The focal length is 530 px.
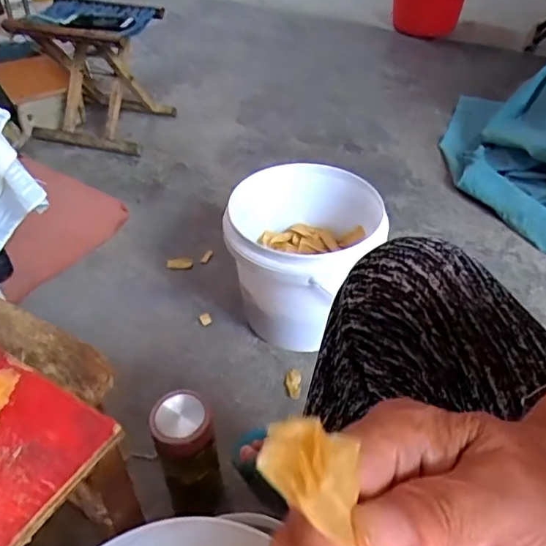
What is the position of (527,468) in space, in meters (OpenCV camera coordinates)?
(0.077, 0.059, 0.165)

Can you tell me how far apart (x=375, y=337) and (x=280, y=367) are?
504 mm

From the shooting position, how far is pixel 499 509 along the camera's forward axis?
6.14 inches

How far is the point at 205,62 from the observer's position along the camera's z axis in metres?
1.645

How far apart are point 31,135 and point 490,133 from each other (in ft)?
3.834

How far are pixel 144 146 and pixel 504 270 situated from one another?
87.9 cm

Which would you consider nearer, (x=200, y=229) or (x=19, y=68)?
(x=200, y=229)

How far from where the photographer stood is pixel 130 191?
120.3 centimetres

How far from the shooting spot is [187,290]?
3.315 ft

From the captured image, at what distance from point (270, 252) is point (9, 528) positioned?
51.5cm

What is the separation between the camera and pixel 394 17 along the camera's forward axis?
6.654ft

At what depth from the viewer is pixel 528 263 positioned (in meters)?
1.084

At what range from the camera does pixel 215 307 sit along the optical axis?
3.169 feet

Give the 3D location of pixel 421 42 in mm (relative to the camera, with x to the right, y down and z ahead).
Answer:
(560, -870, 1938)

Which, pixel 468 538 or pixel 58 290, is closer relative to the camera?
pixel 468 538

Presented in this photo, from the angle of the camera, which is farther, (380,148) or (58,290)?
(380,148)

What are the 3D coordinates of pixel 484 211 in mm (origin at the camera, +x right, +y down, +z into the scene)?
(482, -140, 1195)

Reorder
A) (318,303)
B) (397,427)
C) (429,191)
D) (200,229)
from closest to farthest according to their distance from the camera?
1. (397,427)
2. (318,303)
3. (200,229)
4. (429,191)

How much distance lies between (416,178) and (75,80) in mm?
891

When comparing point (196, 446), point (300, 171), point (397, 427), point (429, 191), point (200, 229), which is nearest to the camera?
point (397, 427)

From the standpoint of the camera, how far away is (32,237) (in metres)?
1.302

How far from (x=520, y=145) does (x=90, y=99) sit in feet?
3.667

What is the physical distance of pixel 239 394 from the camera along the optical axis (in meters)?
0.848
